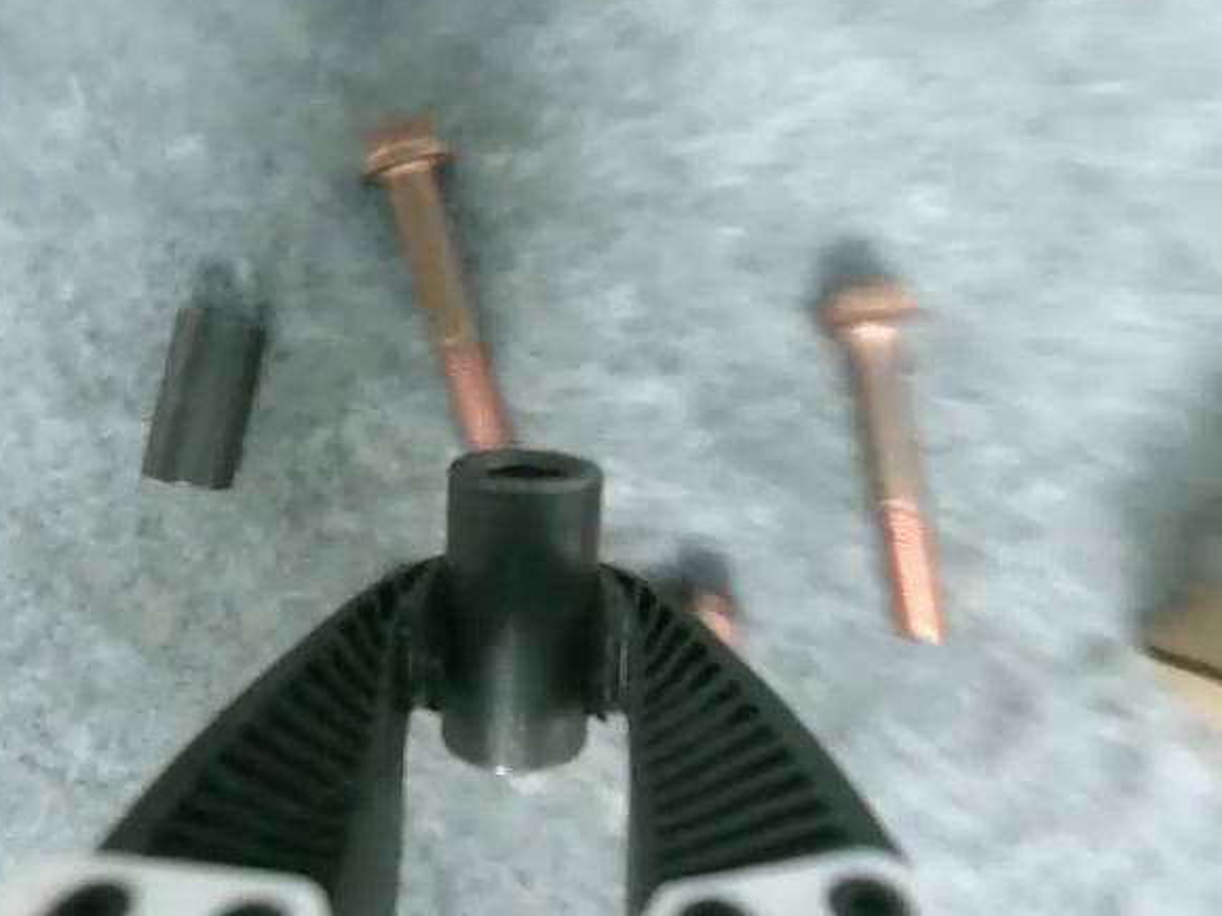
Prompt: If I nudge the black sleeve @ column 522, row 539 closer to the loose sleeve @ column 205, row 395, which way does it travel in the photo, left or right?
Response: Left

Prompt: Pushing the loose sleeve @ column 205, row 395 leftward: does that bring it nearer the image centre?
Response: No

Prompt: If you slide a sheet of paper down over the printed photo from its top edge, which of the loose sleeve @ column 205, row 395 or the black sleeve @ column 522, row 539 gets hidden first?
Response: The loose sleeve

